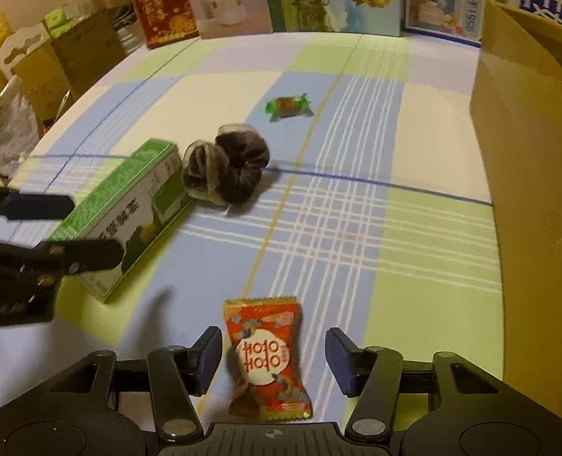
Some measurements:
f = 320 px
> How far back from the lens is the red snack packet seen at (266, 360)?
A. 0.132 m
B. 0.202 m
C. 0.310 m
A.
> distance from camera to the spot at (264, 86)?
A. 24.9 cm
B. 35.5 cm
B.
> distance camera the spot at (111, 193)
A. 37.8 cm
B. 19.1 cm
B.
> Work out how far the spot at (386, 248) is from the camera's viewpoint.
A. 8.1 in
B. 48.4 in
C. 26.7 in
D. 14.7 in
A.
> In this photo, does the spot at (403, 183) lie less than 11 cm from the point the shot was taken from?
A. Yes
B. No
B.
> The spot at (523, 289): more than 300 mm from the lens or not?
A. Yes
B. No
B.
